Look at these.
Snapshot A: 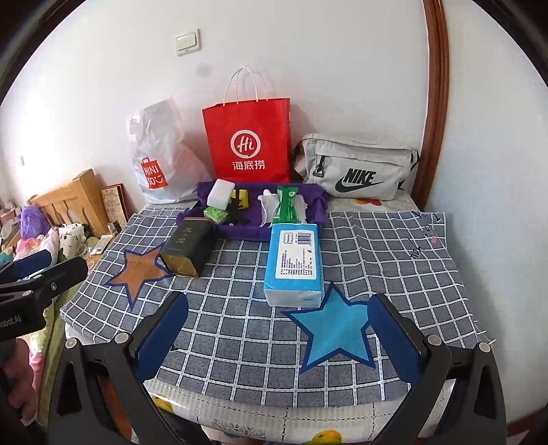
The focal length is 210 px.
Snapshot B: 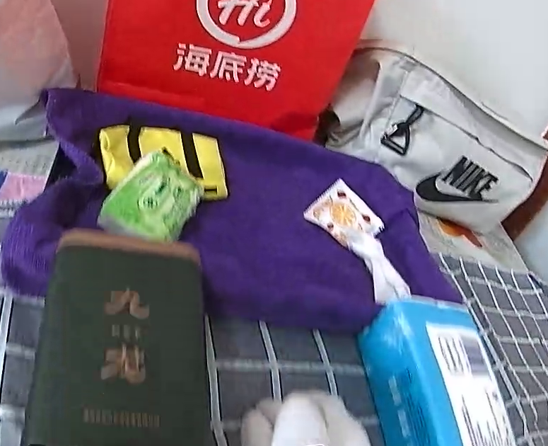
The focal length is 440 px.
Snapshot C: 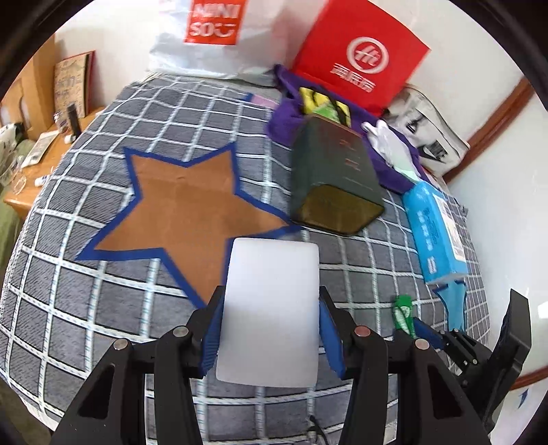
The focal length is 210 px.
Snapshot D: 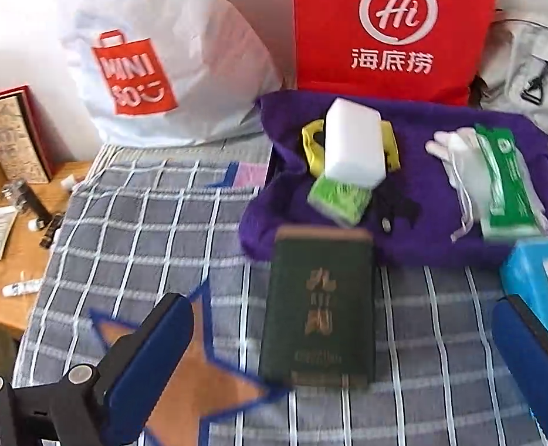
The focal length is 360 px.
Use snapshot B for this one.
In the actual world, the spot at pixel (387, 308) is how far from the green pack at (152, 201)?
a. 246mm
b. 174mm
b
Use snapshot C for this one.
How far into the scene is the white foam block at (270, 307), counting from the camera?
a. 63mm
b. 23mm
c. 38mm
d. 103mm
d
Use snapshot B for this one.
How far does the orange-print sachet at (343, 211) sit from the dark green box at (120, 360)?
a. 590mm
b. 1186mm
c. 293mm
c
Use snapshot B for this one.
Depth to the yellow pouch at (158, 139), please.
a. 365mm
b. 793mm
a
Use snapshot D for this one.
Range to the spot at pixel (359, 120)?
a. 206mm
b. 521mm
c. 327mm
c
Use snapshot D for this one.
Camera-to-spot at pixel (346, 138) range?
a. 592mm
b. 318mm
b
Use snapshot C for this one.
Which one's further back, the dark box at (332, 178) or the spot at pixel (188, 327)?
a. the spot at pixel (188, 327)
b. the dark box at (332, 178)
b
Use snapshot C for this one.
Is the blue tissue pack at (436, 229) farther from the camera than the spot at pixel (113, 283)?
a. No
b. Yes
b
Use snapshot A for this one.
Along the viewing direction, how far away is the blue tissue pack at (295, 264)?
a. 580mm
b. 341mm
b
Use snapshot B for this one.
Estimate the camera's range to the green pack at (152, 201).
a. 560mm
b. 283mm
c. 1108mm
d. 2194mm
b
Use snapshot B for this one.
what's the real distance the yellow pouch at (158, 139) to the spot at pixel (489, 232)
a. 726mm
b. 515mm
b
